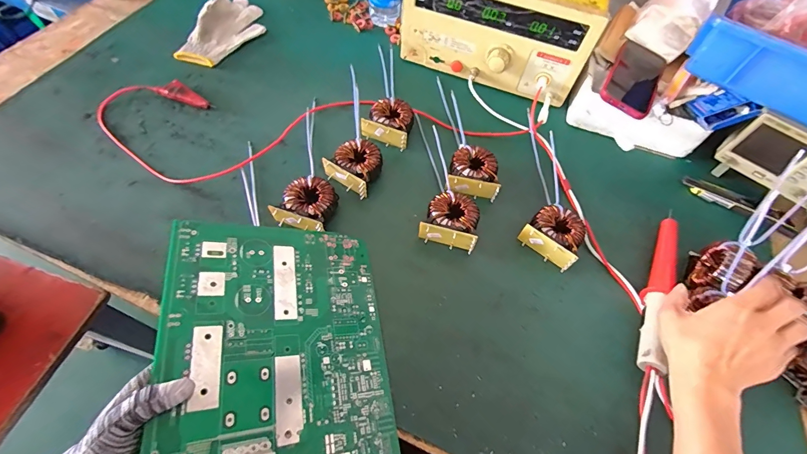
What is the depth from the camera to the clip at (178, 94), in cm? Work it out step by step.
Edge pixels: (153, 88), (211, 107)
True size across the line of sight ≈ 10.2 cm
Size in the image = √((211 − 153)² + (107 − 88)²) = 61 px
Focal length ≈ 360 px
Distance = focal length × true size ÷ size in the image = 360 × 10.2 ÷ 61 = 60.2 cm
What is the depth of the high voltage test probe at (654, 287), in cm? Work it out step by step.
Edge pixels: (665, 217), (650, 366)
True size across the line of sight ≈ 19.4 cm
Size in the image = √((665 − 650)² + (366 − 217)²) = 150 px
Distance = focal length × true size ÷ size in the image = 360 × 19.4 ÷ 150 = 46.6 cm
